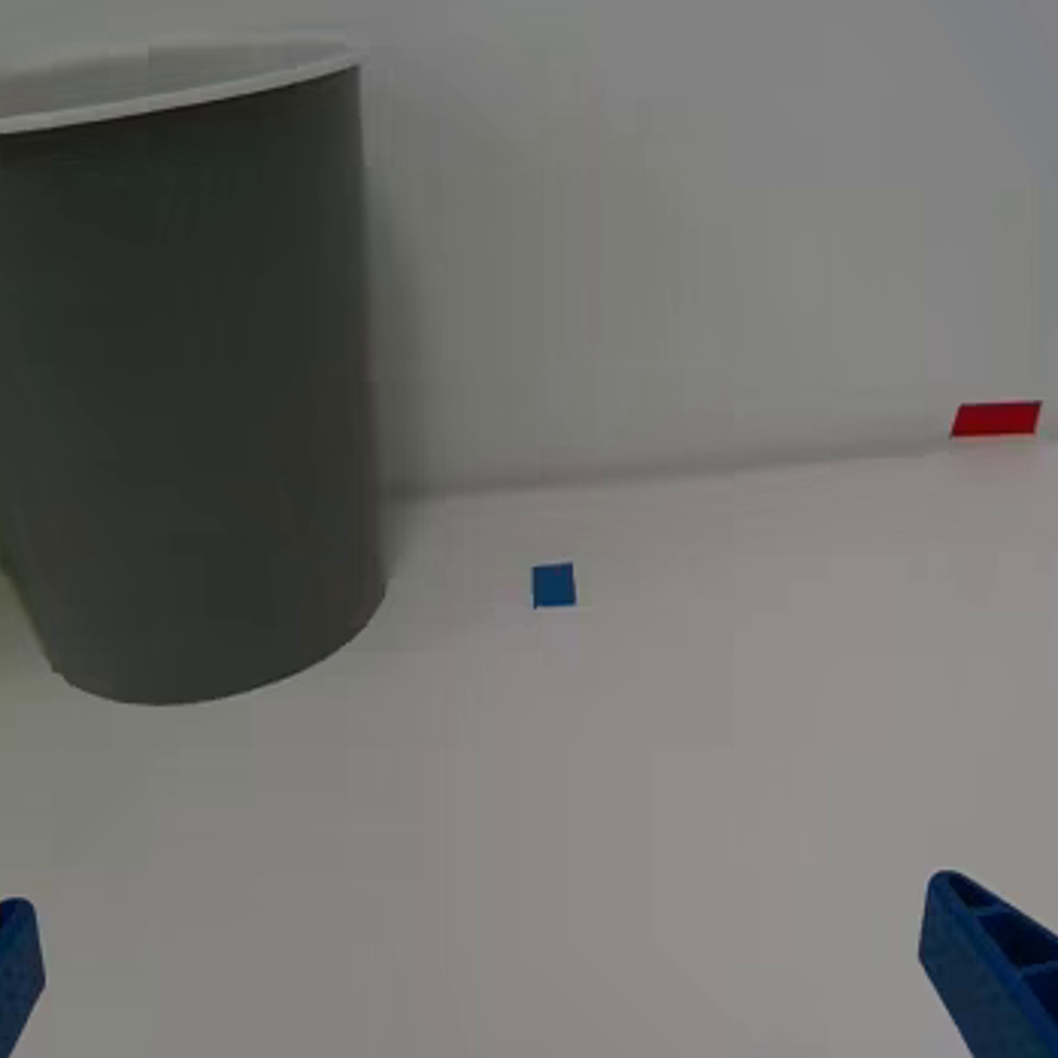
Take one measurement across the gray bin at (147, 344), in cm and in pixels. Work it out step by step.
Real size ≈ 28.3 cm
Opposite edges: (69, 69), (181, 702)
Apparent size = sqrt((181 - 69)^2 + (702 - 69)^2) = 643 px
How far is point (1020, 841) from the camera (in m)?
0.375
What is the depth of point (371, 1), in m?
0.515
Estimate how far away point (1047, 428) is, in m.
0.629
